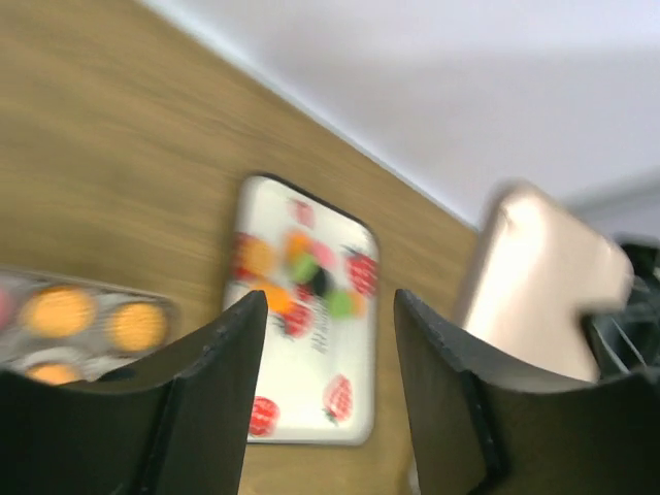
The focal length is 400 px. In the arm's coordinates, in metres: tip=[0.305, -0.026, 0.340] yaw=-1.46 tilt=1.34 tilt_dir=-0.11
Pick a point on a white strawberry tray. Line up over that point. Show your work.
White strawberry tray: at (315, 384)
Going straight down, the gripper lands at: (94, 364)
Error right in the picture ≈ 0.278 m
Error up in the picture ≈ -0.008 m
Picture right, in the arm's axes = (cos(yaw), sin(yaw)) = (cos(-1.46), sin(-1.46)) = (0.111, -0.994)
Picture up, in the arm's axes = (-sin(yaw), cos(yaw)) = (0.994, 0.111)
Move = error right · picture right + error up · picture up = 0.278 · (0.111, -0.994) + (-0.008) · (0.994, 0.111) = (0.023, -0.277) m
Goal = tip + move = (0.305, -0.026) + (0.023, -0.277) = (0.328, -0.303) m
Distance to move = √(0.023² + (-0.277)²) = 0.278 m
Already lined up (within 0.02 m)? 0.278 ≥ 0.02, so no
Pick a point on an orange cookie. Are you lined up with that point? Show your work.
Orange cookie: at (60, 311)
Going straight down, the gripper lands at: (94, 364)
Error right in the picture ≈ -0.040 m
Error up in the picture ≈ 0.041 m
Picture right, in the arm's axes = (cos(yaw), sin(yaw)) = (cos(-1.46), sin(-1.46)) = (0.111, -0.994)
Picture up, in the arm's axes = (-sin(yaw), cos(yaw)) = (0.994, 0.111)
Move = error right · picture right + error up · picture up = -0.040 · (0.111, -0.994) + 0.041 · (0.994, 0.111) = (0.036, 0.044) m
Goal = tip + move = (0.305, -0.026) + (0.036, 0.044) = (0.341, 0.018) m
Distance to move = √(0.036² + 0.044²) = 0.057 m
Lined up (within 0.02 m)? 0.057 ≥ 0.02, so no
